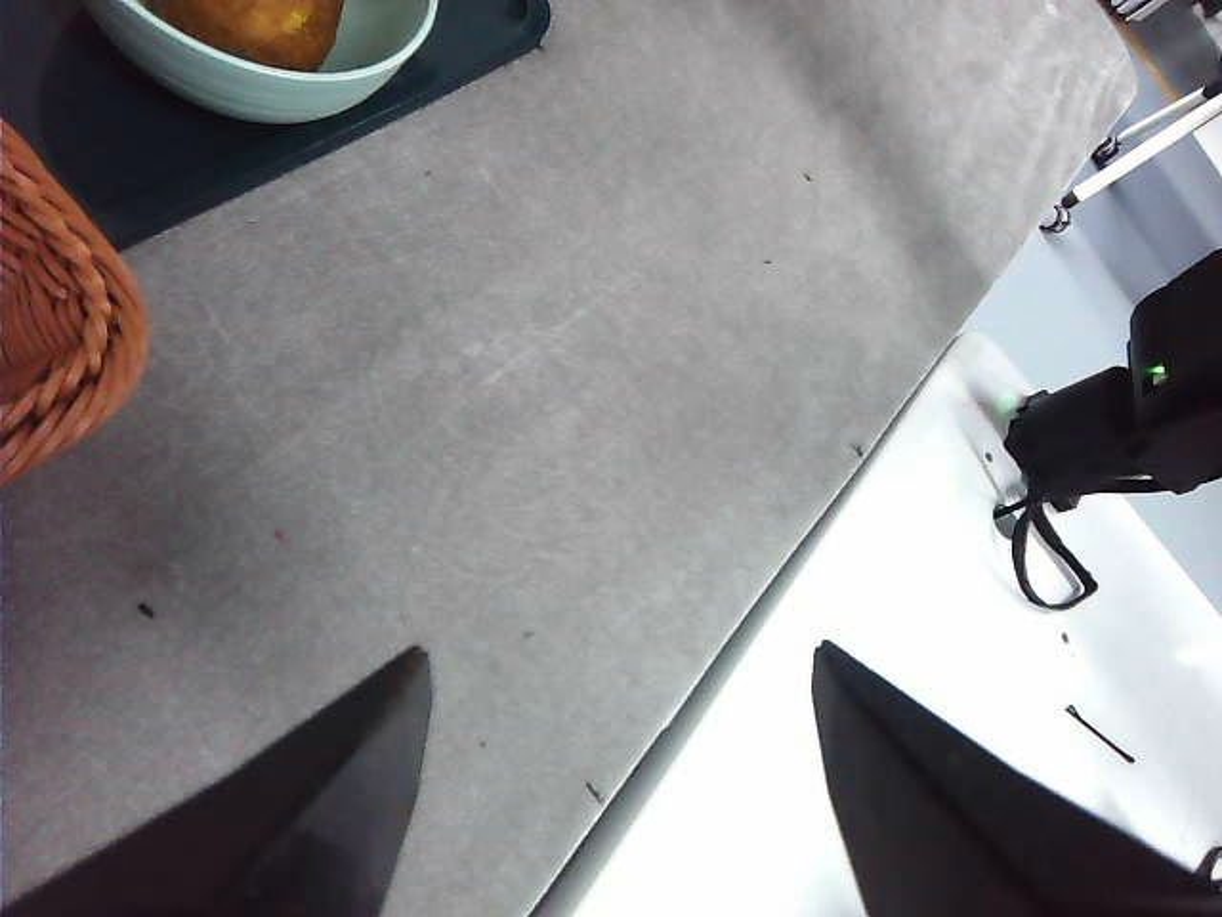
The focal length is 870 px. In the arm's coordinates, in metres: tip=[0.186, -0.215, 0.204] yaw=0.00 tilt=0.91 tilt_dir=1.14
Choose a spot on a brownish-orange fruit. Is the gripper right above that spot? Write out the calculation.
Brownish-orange fruit: at (281, 33)
Spot straight below the gripper: (355, 781)
Error right in the image ≈ -0.066 m
Error up in the image ≈ 0.230 m
Image right, in the arm's axes = (cos(yaw), sin(yaw)) = (cos(0.00), sin(0.00)) = (1.000, 0.000)
Image up, in the arm's axes = (-sin(yaw), cos(yaw)) = (0.000, 1.000)
Move = error right × image right + error up × image up = -0.066 × (1.000, 0.000) + 0.230 × (0.000, 1.000) = (-0.066, 0.230) m
Target = tip + move = (0.186, -0.215) + (-0.066, 0.230) = (0.120, 0.015) m
Distance to move = √((-0.066)² + 0.230²) = 0.239 m
Lined up (within 0.02 m)? 0.239 ≥ 0.02, so no
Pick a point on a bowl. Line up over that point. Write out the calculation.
Bowl: at (384, 33)
Spot straight below the gripper: (355, 781)
Error right in the image ≈ -0.032 m, after correcting for the viewing angle (in raw pixels, the point is right of the landing spot)
Error up in the image ≈ 0.255 m
Image right, in the arm's axes = (cos(yaw), sin(yaw)) = (cos(0.00), sin(0.00)) = (1.000, 0.000)
Image up, in the arm's axes = (-sin(yaw), cos(yaw)) = (0.000, 1.000)
Move = error right × image right + error up × image up = -0.032 × (1.000, 0.000) + 0.255 × (0.000, 1.000) = (-0.032, 0.255) m
Target = tip + move = (0.186, -0.215) + (-0.032, 0.255) = (0.154, 0.040) m
Distance to move = √((-0.032)² + 0.255²) = 0.257 m
Lined up before the move (within 0.02 m)? 0.257 ≥ 0.02, so no
